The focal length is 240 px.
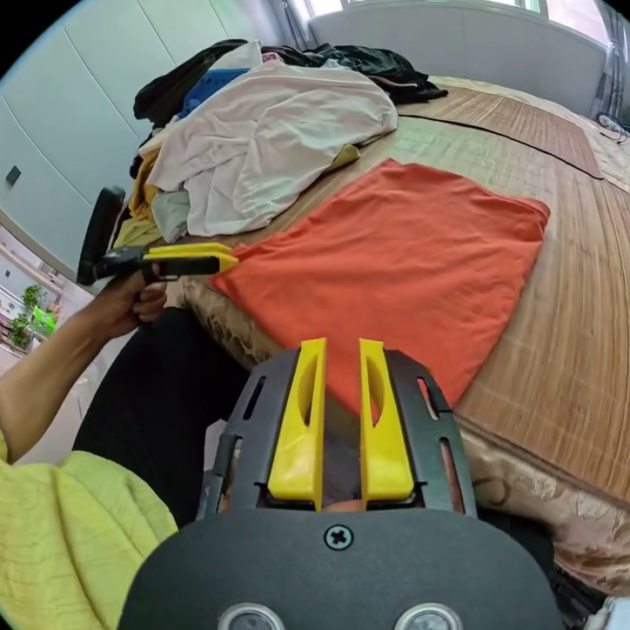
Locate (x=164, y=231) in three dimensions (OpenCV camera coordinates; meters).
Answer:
(-0.388, -0.224, 0.557)

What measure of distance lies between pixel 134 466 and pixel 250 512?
0.329 m

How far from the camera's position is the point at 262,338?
34.3cm

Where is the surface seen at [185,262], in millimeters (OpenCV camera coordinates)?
(-159, -68, 281)

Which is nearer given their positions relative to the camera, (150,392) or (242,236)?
(150,392)

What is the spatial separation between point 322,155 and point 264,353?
16.90 inches

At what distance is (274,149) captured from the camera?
478 mm

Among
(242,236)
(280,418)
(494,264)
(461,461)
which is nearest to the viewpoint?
(461,461)

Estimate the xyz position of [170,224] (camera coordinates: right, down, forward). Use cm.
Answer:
(-36.6, -23.7, 55.1)

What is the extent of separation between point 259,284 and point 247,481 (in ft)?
0.996

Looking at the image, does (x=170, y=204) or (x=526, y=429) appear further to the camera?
(x=170, y=204)

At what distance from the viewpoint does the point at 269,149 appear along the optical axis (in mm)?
478

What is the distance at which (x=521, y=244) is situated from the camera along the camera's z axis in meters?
0.264

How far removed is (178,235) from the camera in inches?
21.94

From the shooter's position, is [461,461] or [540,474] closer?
[461,461]

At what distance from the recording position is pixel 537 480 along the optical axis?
0.458 feet

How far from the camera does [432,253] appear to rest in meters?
0.298

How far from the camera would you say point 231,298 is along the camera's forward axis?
36.4 centimetres

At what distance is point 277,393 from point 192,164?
64.7 centimetres

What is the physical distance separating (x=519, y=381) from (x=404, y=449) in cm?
23.5

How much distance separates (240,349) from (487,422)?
35.7cm

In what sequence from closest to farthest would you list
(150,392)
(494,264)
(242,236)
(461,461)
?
(461,461) < (494,264) < (150,392) < (242,236)

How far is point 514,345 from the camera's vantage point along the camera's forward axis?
0.714ft
